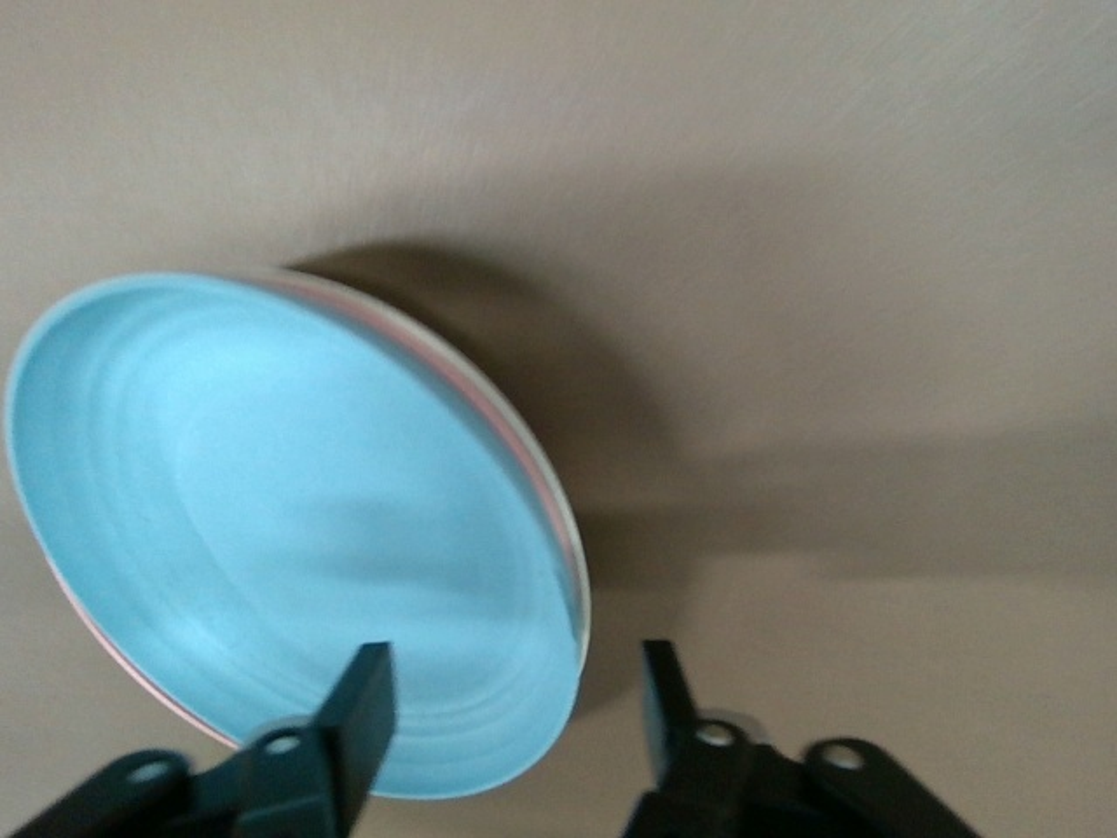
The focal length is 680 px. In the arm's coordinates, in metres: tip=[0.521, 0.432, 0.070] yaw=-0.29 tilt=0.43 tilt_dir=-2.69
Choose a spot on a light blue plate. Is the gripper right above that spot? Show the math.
Light blue plate: at (299, 524)
Going straight down, the gripper lands at: (593, 526)
Offset right in the image ≈ -0.094 m
Offset up in the image ≈ 0.000 m
Image right, in the arm's axes = (cos(yaw), sin(yaw)) = (cos(-0.29), sin(-0.29)) = (0.958, -0.286)
Image up, in the arm's axes = (-sin(yaw), cos(yaw)) = (0.286, 0.958)
Move = offset right · image right + offset up · image up = -0.094 · (0.958, -0.286) + 0.000 · (0.286, 0.958) = (-0.090, 0.027) m
Target = tip + move = (0.521, 0.432) + (-0.090, 0.027) = (0.431, 0.459) m
Distance to move = √((-0.090)² + 0.027²) = 0.094 m
Lined up (within 0.02 m)? 0.094 ≥ 0.02, so no
